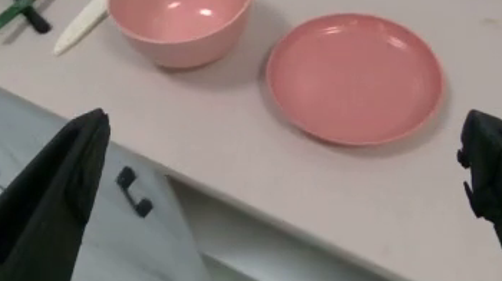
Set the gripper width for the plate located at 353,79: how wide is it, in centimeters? About 17.1 cm across.
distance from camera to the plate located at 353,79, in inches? Looks like 19.0 in.
